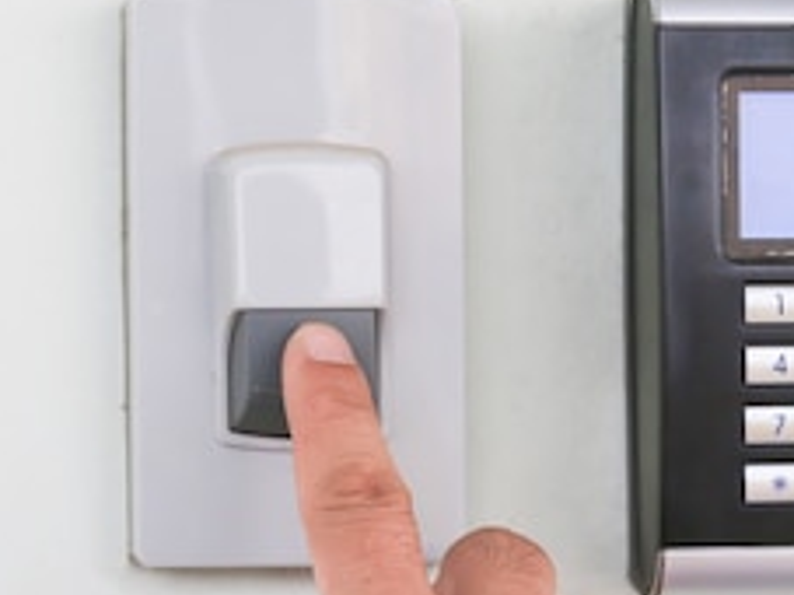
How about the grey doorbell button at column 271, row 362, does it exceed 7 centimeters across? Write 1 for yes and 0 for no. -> 0
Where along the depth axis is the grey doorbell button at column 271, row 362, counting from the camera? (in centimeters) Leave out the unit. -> 61.9
